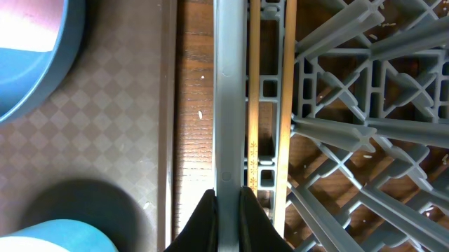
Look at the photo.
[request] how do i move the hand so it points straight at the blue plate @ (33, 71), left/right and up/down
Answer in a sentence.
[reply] Adjust 15.0 centimetres to the left and 3.6 centimetres up.
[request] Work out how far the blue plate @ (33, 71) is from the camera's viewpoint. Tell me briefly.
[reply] 17.7 centimetres or so.
